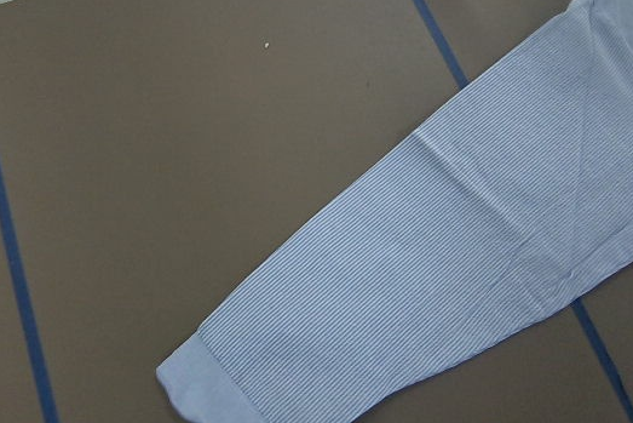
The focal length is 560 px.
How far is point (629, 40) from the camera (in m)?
0.52
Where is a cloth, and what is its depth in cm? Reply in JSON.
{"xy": [514, 201], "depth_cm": 46.8}
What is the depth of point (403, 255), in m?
0.45
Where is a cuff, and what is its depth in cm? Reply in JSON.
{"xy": [205, 395], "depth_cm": 40.6}
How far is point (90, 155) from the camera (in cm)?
46.9
